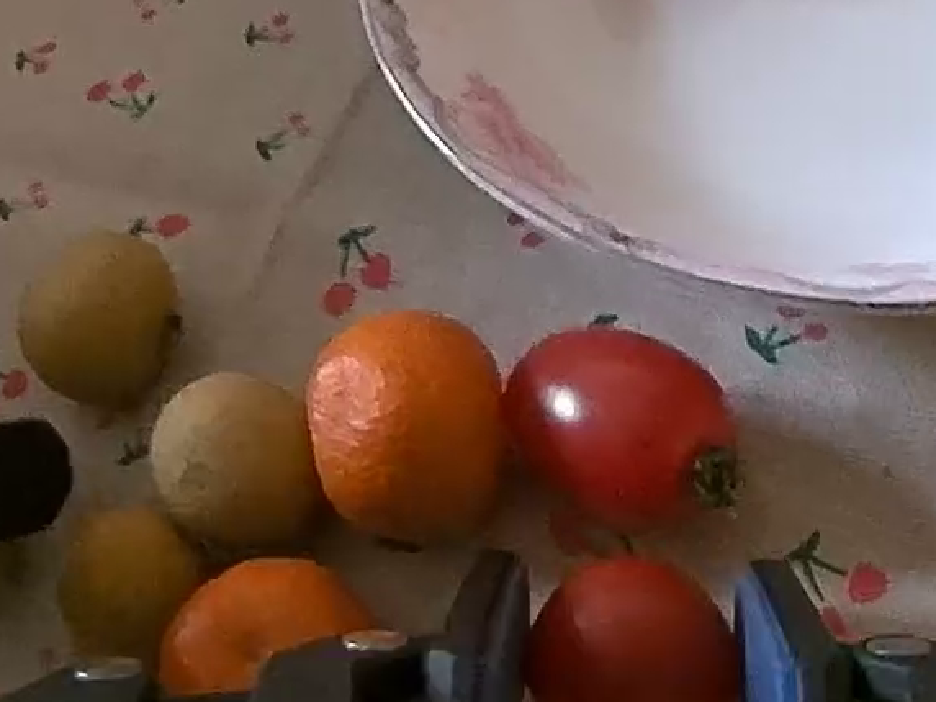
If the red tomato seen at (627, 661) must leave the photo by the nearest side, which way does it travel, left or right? right
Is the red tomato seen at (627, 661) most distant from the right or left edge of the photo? left
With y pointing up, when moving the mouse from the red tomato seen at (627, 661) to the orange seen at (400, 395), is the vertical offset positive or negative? positive
